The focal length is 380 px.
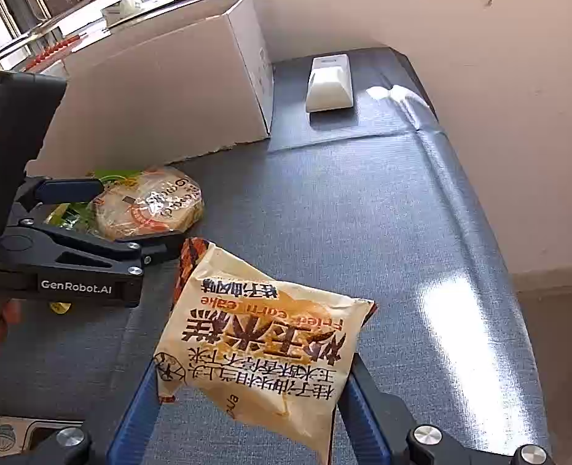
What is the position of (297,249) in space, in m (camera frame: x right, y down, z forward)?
(0.007, 0.010, 0.227)

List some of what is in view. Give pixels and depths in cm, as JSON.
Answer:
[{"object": "cream fried corn cake packet", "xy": [265, 351], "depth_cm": 10.3}]

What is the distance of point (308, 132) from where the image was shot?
32.5 centimetres

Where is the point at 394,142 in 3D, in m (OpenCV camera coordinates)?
(0.087, -0.072, 0.287)

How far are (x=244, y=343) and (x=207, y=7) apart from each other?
449 millimetres

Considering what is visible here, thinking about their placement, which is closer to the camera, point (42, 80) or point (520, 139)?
point (42, 80)

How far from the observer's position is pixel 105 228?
0.782 feet

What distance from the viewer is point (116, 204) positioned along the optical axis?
25.1cm

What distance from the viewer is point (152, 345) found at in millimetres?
197

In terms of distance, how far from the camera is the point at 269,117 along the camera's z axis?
0.344 metres

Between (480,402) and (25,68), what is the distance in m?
0.978

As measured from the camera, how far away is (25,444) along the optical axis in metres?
0.147

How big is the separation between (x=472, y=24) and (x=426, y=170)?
1.165ft

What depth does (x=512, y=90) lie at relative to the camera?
0.489 meters

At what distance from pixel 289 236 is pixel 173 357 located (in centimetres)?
14.2

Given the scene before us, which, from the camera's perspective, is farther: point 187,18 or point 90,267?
point 187,18

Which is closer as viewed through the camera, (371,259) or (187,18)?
(371,259)

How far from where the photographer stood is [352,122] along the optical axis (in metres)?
0.323
